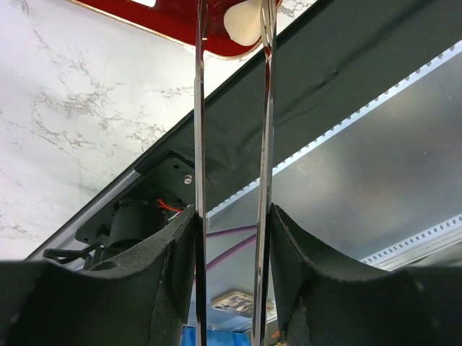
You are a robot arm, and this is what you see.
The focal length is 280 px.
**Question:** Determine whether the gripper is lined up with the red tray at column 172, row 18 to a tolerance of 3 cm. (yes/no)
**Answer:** no

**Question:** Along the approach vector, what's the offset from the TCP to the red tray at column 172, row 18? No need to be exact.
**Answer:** That'd be 15 cm.

